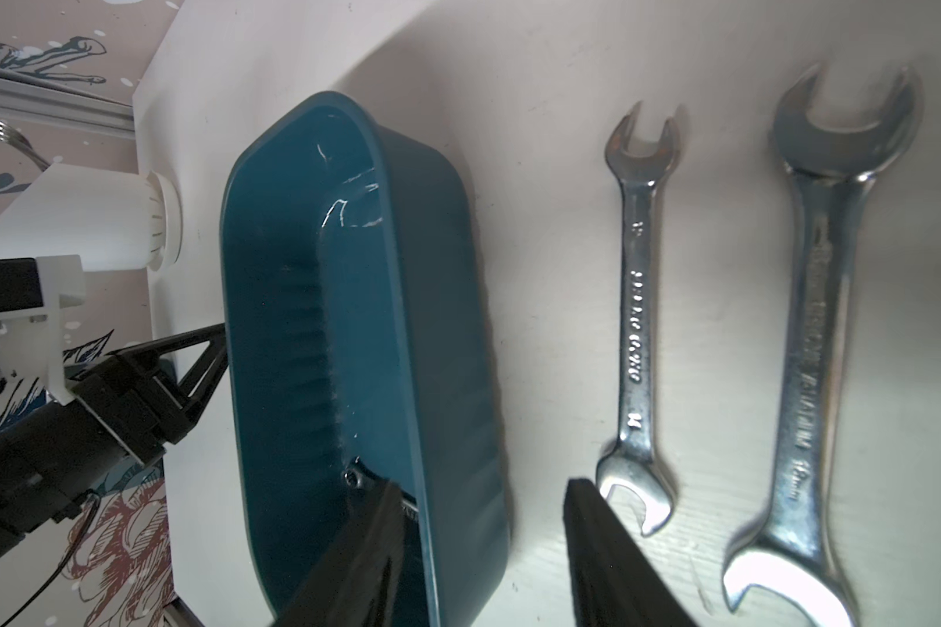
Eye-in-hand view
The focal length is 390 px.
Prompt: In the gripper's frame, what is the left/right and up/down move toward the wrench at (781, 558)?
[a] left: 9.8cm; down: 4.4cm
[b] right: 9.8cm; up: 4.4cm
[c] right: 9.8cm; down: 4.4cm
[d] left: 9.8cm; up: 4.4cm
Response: [c]

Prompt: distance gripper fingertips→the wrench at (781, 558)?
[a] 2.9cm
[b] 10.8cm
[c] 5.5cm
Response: [b]

